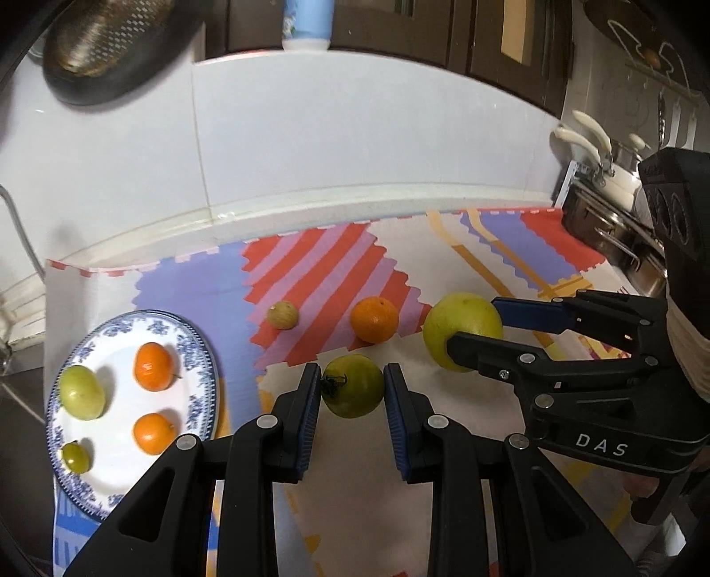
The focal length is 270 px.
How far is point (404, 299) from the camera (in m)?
0.287
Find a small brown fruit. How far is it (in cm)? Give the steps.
Position in the image: (282, 315)
Edge pixels: (273, 305), (294, 326)
Span in pixels = √((294 − 273)² + (326 − 305)²) = 30 px
Actual span ≈ 2.7 cm
Depth = focal length × actual span ÷ span in pixels = 270 × 2.7 ÷ 30 = 24.3 cm
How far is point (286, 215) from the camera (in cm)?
33.5
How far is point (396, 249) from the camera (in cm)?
35.5
